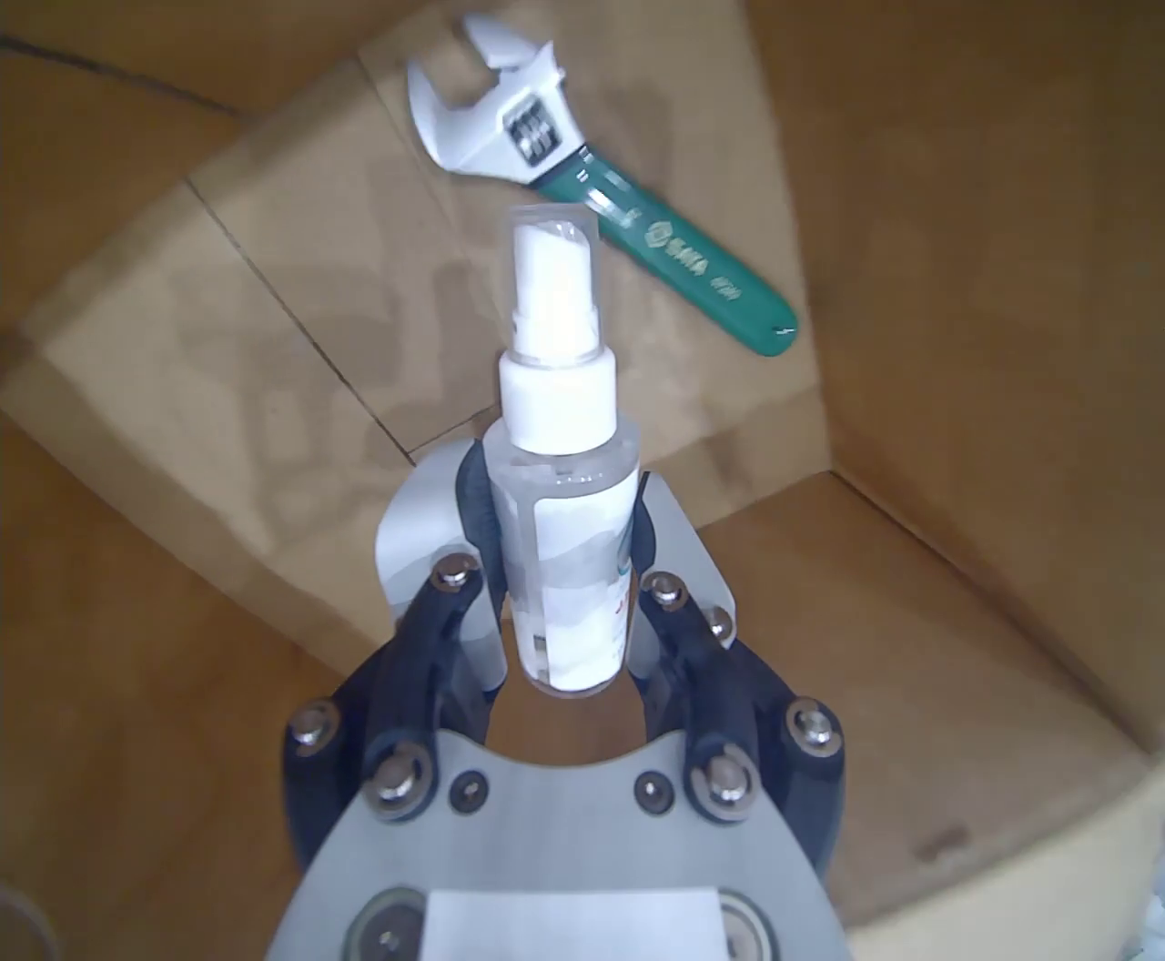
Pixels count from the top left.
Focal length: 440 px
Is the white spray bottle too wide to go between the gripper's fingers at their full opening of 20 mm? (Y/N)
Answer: Y
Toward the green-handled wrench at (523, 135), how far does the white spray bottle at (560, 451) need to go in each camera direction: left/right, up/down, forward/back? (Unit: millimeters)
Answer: left by 11, up by 95, forward by 22
